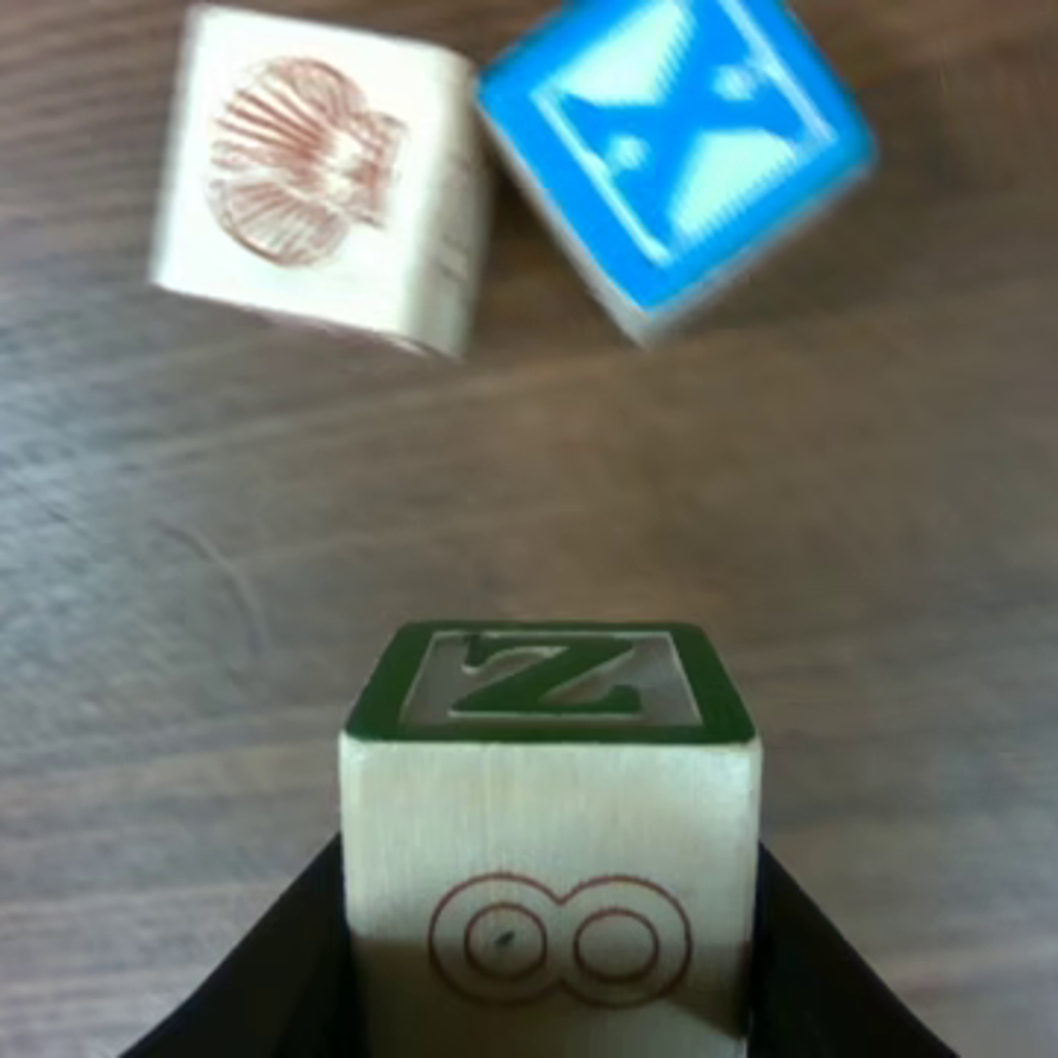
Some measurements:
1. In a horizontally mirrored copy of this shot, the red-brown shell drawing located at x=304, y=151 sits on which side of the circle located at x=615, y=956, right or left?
Right
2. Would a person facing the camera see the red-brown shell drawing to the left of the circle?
No
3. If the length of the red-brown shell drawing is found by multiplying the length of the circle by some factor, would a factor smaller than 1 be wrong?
Yes
